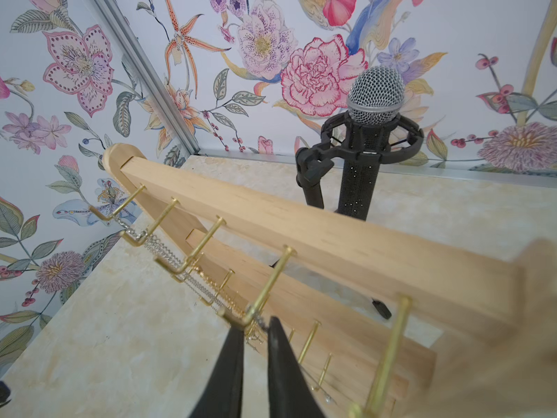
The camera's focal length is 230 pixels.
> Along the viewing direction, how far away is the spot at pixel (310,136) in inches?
19.9
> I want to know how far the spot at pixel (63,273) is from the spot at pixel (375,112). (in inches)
27.0
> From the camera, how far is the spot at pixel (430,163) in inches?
17.8
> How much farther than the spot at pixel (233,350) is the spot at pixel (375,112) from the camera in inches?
5.9
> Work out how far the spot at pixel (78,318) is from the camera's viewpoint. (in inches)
17.0
